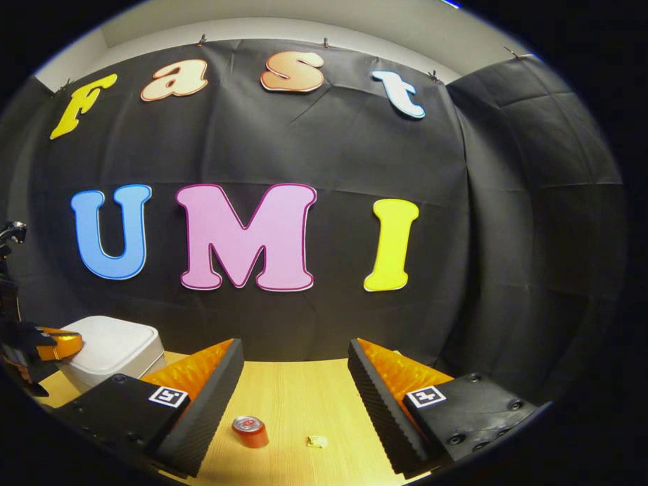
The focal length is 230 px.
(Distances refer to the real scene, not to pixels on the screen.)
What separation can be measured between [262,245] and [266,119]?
37.3cm

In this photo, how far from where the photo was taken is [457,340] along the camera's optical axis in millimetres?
709

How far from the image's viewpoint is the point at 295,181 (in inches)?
20.53

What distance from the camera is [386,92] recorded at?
0.58 meters

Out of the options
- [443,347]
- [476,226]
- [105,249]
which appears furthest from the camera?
[443,347]

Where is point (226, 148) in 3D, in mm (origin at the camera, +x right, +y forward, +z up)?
(-231, 469, 269)

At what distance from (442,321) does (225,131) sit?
1004 mm

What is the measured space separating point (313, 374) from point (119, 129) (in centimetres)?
103.0

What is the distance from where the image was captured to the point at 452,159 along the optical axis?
67.4cm

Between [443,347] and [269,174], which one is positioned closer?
[269,174]

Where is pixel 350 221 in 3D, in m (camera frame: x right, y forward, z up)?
(0.070, 0.574, 0.061)

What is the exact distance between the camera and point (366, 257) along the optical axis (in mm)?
606

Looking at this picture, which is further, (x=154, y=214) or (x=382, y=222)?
(x=382, y=222)

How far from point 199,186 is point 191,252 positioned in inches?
7.29

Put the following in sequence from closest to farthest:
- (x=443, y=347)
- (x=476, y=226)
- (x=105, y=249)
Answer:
1. (x=105, y=249)
2. (x=476, y=226)
3. (x=443, y=347)

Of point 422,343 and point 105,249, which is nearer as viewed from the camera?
point 105,249

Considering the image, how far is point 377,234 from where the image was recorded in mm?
603

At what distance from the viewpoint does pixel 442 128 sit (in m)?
0.66

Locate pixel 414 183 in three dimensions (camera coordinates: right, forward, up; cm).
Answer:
(28.0, 62.1, 19.9)

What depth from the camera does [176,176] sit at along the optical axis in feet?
1.45

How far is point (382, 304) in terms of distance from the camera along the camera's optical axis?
2.151ft

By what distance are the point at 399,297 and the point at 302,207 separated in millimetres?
434

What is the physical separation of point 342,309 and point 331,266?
0.15 metres
